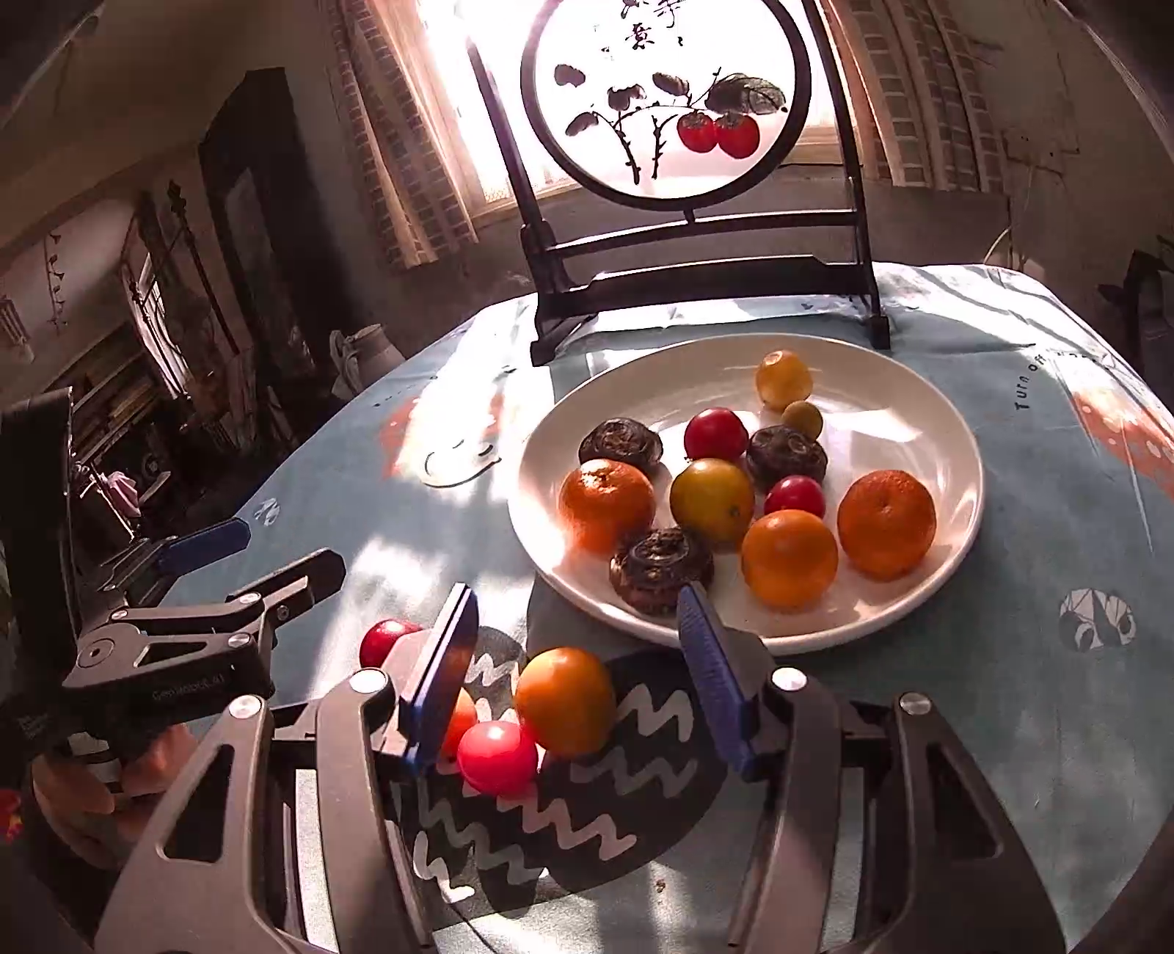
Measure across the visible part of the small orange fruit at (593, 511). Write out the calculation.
True size ≈ 4.4 cm
Opposite edges: (566, 531), (644, 476)
Size in the image = √((644 − 566)² + (531 − 476)²) = 95 px
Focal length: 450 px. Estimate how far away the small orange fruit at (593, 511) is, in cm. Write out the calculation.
Distance from the camera = focal length × true size ÷ size in the image = 450 × 4.4 ÷ 95 = 20.8 cm
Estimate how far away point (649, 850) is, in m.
0.113
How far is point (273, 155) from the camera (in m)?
0.978
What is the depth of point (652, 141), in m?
0.346
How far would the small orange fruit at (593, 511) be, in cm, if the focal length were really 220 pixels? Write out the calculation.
Distance from the camera = focal length × true size ÷ size in the image = 220 × 4.4 ÷ 95 = 10.2 cm
